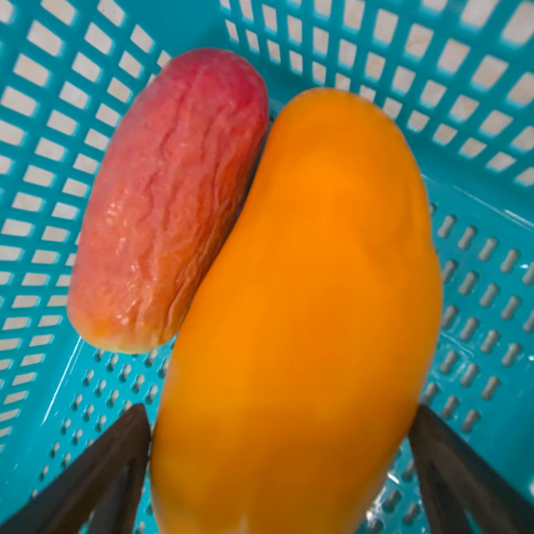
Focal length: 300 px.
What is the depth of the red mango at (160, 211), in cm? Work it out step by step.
Real size ≈ 11.3 cm
Endpoints: (106, 350), (225, 50)
Size in the image = √((225 - 106)² + (350 - 50)²) = 323 px
Depth = focal length · real size / size in the image = 300 · 11.3 / 323 = 10.5 cm
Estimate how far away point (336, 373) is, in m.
0.072
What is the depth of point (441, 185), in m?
0.128
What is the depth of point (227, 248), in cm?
8.4
